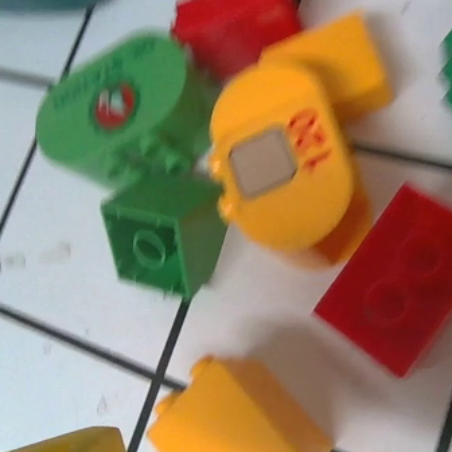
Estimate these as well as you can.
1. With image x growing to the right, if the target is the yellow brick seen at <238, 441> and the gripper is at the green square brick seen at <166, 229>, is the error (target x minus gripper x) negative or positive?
positive
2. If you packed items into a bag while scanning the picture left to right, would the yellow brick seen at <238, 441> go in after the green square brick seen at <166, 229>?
yes
